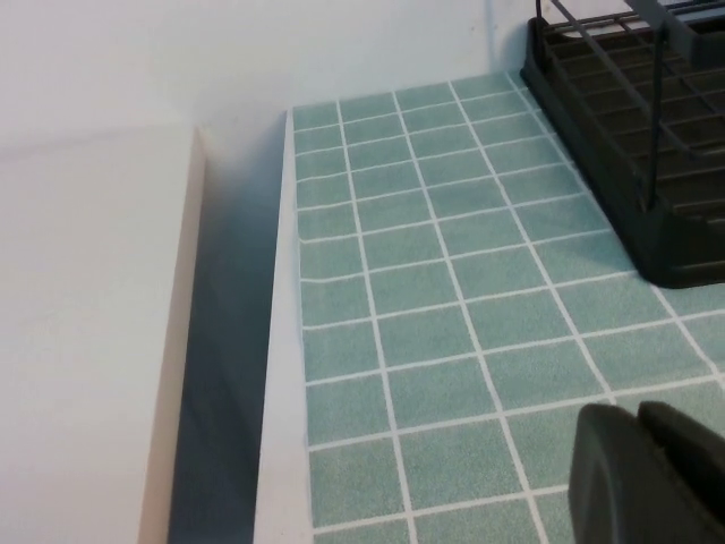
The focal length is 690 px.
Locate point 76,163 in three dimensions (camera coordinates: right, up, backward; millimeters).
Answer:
(-282, 113, -678)

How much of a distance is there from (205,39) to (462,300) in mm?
409

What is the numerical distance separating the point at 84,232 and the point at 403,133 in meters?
0.288

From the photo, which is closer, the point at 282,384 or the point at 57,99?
the point at 282,384

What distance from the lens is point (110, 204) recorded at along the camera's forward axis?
603mm

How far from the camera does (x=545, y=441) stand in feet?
1.074

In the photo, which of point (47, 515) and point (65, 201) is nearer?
point (47, 515)

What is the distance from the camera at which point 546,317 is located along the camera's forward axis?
39.7 cm

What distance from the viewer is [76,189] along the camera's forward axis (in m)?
0.633

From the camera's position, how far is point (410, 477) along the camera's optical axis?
0.321 metres

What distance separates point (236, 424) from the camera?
3.184 feet

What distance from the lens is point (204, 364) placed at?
0.905 meters

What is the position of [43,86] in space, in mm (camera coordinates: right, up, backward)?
(-318, 190, -688)

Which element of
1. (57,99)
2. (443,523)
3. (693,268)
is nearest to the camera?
(443,523)

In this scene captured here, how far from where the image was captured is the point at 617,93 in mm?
573

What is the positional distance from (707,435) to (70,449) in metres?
0.355

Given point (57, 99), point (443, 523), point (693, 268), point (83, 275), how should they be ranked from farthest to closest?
point (57, 99)
point (83, 275)
point (693, 268)
point (443, 523)

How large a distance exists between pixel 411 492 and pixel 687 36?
237 mm

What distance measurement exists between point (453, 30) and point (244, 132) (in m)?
0.237

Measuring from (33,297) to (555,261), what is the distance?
0.367 meters

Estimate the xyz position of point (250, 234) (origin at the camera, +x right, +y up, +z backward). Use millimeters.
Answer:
(-133, 52, -799)

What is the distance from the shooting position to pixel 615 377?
35.4 cm
